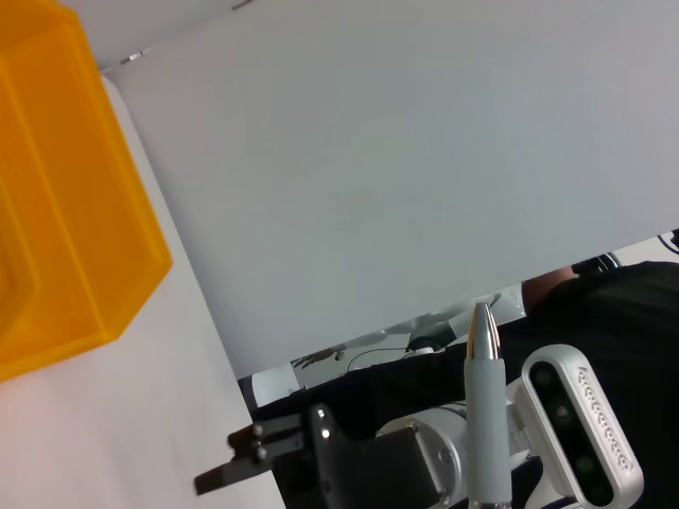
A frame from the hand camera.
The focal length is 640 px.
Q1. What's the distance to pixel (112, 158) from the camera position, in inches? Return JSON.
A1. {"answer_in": 17}

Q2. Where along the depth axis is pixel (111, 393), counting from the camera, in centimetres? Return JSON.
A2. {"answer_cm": 52}

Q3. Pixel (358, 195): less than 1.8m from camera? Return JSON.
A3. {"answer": true}

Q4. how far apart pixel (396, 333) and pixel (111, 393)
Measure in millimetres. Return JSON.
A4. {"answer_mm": 1883}

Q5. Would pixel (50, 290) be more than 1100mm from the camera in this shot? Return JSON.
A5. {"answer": false}

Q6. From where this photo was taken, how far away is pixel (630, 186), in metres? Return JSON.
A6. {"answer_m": 0.70}

